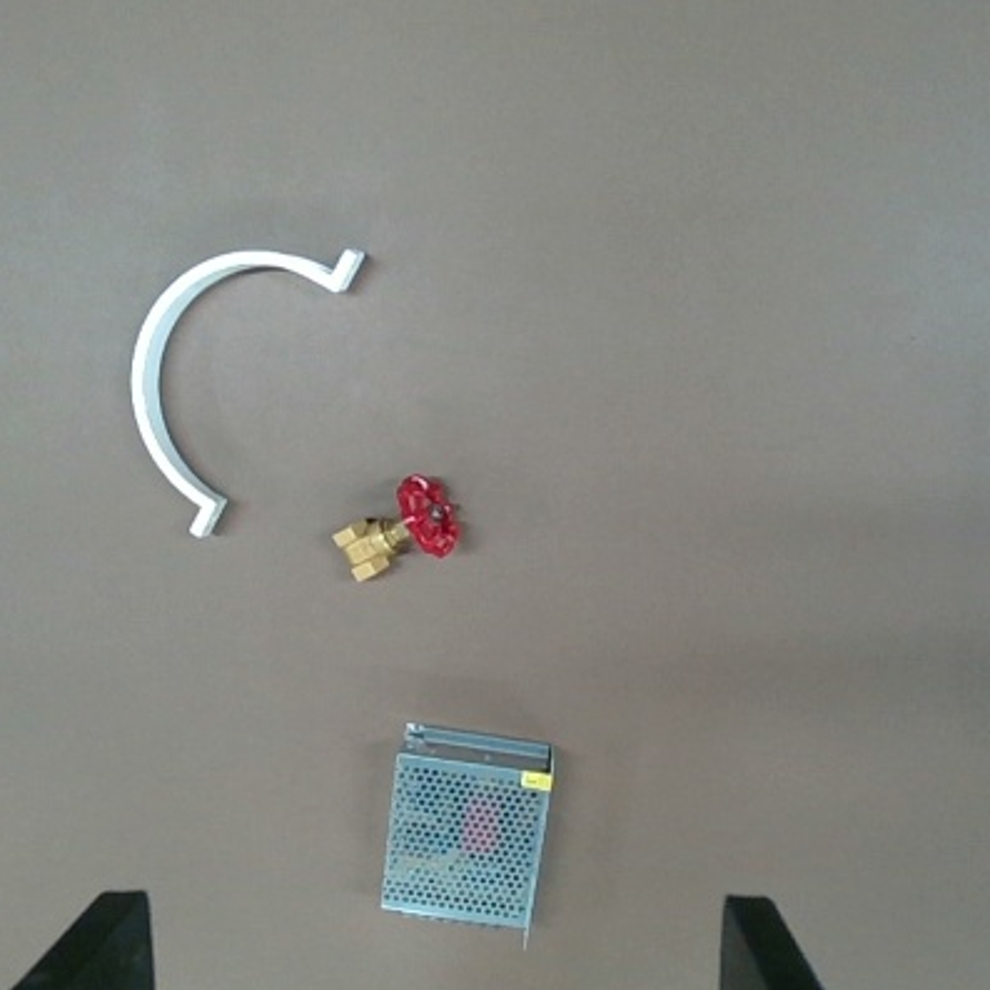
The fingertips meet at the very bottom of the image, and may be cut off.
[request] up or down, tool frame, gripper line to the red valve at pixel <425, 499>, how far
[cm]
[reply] That's 7.6 cm up, gripper frame.
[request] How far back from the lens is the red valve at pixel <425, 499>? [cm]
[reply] It's 57.6 cm away.
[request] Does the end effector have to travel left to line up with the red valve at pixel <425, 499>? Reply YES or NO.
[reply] YES
